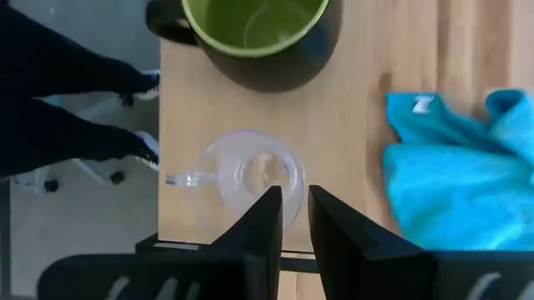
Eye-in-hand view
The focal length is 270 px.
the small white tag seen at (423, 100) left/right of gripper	Right
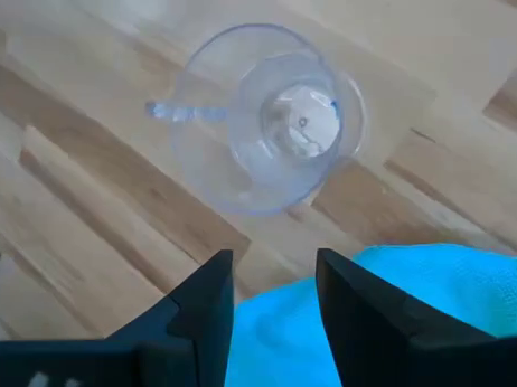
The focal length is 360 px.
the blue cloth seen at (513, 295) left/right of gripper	Right
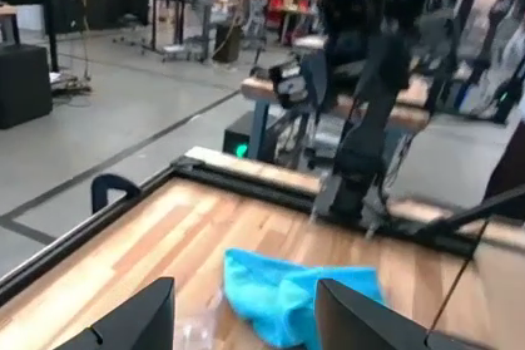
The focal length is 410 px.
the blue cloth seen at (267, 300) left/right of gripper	Right
